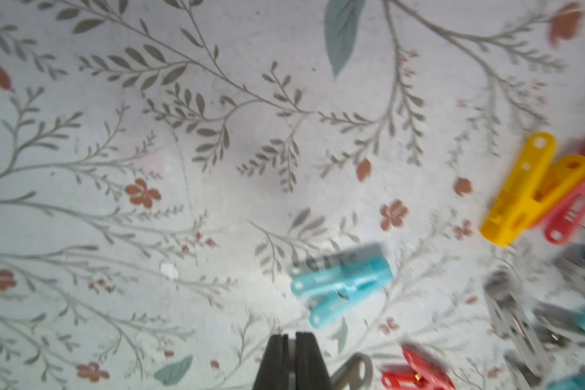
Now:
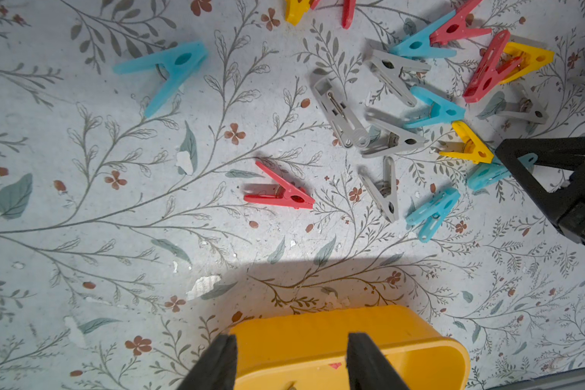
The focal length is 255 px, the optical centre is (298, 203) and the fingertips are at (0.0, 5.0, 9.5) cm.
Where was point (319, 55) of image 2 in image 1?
[504, 259]
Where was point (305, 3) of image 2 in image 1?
[520, 229]
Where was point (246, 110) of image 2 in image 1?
[406, 307]
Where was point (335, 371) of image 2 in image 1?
out of view
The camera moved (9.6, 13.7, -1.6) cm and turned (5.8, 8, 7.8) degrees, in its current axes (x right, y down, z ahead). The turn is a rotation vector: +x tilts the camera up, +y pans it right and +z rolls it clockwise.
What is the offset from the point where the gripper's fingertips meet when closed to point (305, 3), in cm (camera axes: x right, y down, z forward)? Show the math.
Same point in image 1: (520, 229)
Lens distortion: small
Corrected for the turn = (520, 229) rotated by (-5.8, -8, -7.8) degrees = (468, 226)
Parallax in y = 226 - 3 = 223 px
Pixels from centre = 226 - 203 = 23 px
Depth = (focal length · move down - pixels from centre · move ahead) / parallax = (255 · 13.7 - 23 · (-1.6)) / 223 = (3493.5 - (-36.8)) / 223 = 3530.3 / 223 = 15.8 cm
Right of the camera ≈ 0.5 cm
Down from the camera ≈ -11.6 cm
Offset = (right, down, depth) - fingertips = (0.5, -11.6, 15.8) - (0.0, 5.0, 9.5) = (0.5, -16.6, 6.3) cm
Would closing now pinch that exact spot? no
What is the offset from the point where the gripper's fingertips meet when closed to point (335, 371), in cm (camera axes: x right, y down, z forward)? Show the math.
Same point in image 1: out of view, so can't triangulate
Depth ≈ 27.3 cm
Right of the camera ≈ 4.0 cm
Down from the camera ≈ 16.9 cm
Offset = (right, down, depth) - fingertips = (4.0, 16.9, 27.3) - (0.0, 5.0, 9.5) = (4.0, 11.9, 17.8) cm
Would closing now pinch that exact spot? no
